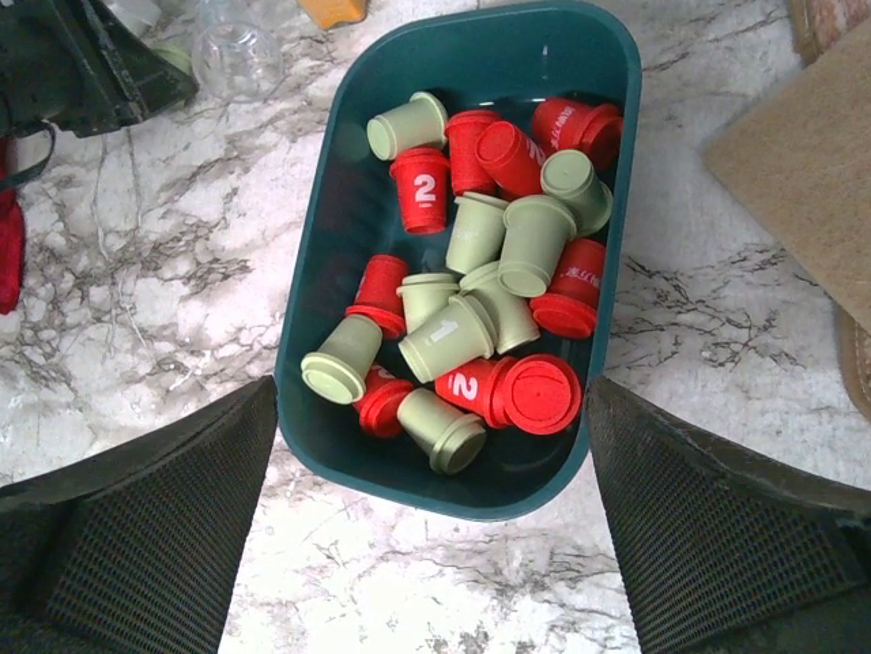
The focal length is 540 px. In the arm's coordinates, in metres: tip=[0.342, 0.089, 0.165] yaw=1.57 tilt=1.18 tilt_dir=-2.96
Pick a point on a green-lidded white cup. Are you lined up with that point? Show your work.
Green-lidded white cup: pixel (334, 371)
Where the gripper would land if it went straight down: (523, 425)
Offset right in the image ≈ -0.092 m
Offset up in the image ≈ 0.029 m
Image right, in the arm's axes = (cos(yaw), sin(yaw)) = (cos(1.57), sin(1.57)) = (0.001, 1.000)
Image up, in the arm's axes = (-sin(yaw), cos(yaw)) = (-1.000, 0.001)
Move = offset right · image right + offset up · image up = -0.092 · (0.001, 1.000) + 0.029 · (-1.000, 0.001) = (-0.029, -0.092) m
New position = tip + move = (0.342, 0.089) + (-0.029, -0.092) = (0.313, -0.003) m
Length of the move = √((-0.029)² + (-0.092)²) = 0.096 m
Lined up (within 0.02 m)? 0.096 ≥ 0.02, so no
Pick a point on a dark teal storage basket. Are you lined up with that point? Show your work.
Dark teal storage basket: pixel (506, 57)
Where the gripper would land if it went straight down: (523, 425)
Offset right in the image ≈ 0.002 m
Offset up in the image ≈ 0.199 m
Image right, in the arm's axes = (cos(yaw), sin(yaw)) = (cos(1.57), sin(1.57)) = (0.001, 1.000)
Image up, in the arm's axes = (-sin(yaw), cos(yaw)) = (-1.000, 0.001)
Move = offset right · image right + offset up · image up = 0.002 · (0.001, 1.000) + 0.199 · (-1.000, 0.001) = (-0.199, 0.002) m
New position = tip + move = (0.342, 0.089) + (-0.199, 0.002) = (0.143, 0.091) m
Length of the move = √((-0.199)² + 0.002²) = 0.199 m
Lined up (within 0.02 m)? 0.199 ≥ 0.02, so no
